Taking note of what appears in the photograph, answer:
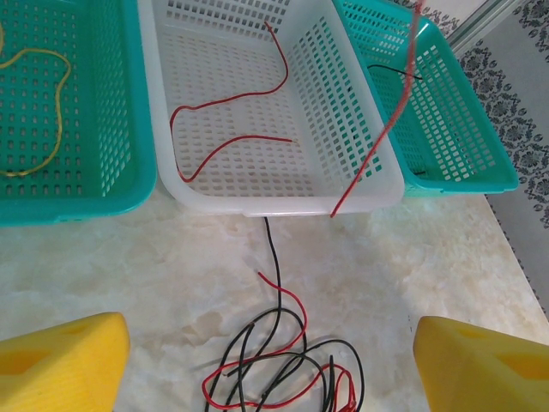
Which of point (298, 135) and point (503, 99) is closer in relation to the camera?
point (298, 135)

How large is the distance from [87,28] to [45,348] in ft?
1.40

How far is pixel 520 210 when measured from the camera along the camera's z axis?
0.66 m

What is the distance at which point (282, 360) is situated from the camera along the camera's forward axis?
339mm

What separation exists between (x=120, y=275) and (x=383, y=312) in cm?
31.0

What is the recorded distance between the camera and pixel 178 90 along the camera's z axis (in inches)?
16.18

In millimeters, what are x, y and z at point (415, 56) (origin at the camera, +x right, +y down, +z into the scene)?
(279, -290, 636)

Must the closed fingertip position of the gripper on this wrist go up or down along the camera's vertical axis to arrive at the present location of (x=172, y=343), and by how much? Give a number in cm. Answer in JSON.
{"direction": "down", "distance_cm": 8.7}

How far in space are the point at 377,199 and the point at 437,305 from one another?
230 mm

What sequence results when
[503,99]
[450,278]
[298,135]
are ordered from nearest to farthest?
1. [298,135]
2. [450,278]
3. [503,99]

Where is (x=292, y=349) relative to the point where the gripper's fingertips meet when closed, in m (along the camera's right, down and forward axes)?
(0.023, 0.112, 0.255)

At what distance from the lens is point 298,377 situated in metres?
0.34

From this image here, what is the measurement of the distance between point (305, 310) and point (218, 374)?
118 mm

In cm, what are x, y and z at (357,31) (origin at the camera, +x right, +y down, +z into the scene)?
(15.3, -30.7, 58.0)

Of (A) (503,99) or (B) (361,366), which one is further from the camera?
(A) (503,99)

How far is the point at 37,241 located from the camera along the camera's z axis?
288 millimetres

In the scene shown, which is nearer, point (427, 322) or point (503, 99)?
point (427, 322)

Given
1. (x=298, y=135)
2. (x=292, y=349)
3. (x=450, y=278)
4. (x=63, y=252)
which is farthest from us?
(x=450, y=278)

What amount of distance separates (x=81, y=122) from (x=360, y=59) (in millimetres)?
343

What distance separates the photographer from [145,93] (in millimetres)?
270

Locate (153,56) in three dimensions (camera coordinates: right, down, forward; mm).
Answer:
(-100, -132, 291)

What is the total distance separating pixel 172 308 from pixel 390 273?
0.952ft

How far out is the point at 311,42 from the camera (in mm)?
483

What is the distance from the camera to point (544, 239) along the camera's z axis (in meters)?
0.63

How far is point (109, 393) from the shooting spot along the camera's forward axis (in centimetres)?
8.6

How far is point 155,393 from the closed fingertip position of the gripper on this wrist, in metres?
0.24

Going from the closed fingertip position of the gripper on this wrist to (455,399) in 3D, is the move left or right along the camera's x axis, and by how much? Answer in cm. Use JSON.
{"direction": "right", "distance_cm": 4.2}
